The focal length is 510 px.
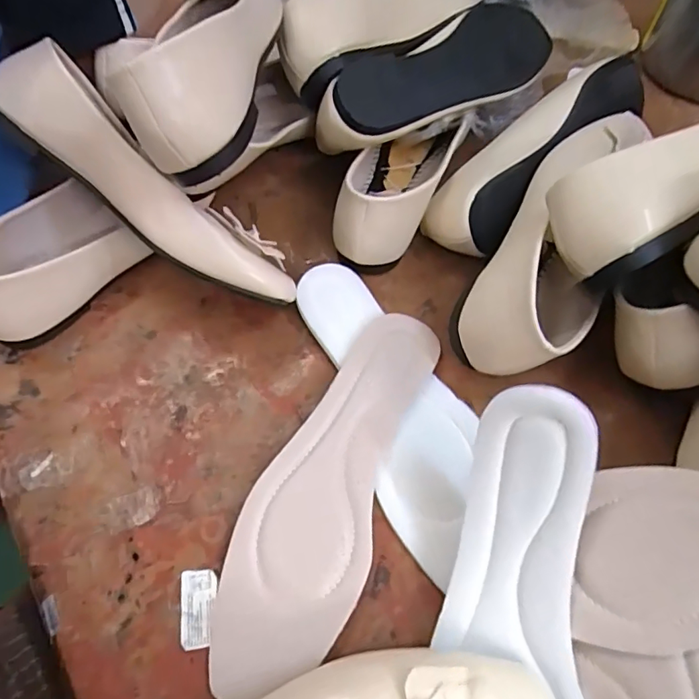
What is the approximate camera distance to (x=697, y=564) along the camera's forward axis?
238 millimetres

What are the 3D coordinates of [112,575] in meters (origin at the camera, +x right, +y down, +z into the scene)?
(-0.138, 0.131, 0.298)

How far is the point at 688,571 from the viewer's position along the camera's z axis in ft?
0.785

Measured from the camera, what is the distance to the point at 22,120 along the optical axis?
0.342 meters

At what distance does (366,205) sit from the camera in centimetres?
35.4

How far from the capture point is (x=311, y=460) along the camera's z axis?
0.320 m

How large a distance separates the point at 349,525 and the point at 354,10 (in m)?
0.363

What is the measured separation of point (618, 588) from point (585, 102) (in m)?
0.363

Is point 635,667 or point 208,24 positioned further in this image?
point 208,24

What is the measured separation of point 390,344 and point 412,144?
0.205m

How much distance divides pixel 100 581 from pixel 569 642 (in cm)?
25.4

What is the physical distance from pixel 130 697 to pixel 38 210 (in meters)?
0.344

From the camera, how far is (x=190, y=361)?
0.369m

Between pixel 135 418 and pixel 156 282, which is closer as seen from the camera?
pixel 135 418

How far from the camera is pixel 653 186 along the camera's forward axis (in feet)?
0.945

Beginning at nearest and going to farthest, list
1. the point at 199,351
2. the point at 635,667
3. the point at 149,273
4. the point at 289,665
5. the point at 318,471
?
the point at 635,667 < the point at 289,665 < the point at 318,471 < the point at 199,351 < the point at 149,273

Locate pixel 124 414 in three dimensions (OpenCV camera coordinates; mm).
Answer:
(-152, 44, 347)

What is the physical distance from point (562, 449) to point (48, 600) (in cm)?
29.2

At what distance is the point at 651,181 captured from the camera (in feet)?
0.946

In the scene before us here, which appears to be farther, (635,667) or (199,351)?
(199,351)

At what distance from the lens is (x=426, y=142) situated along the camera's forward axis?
1.494 feet

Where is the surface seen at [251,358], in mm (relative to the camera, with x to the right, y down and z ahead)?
(-71, 6, 369)

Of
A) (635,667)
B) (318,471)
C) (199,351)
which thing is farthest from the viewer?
(199,351)
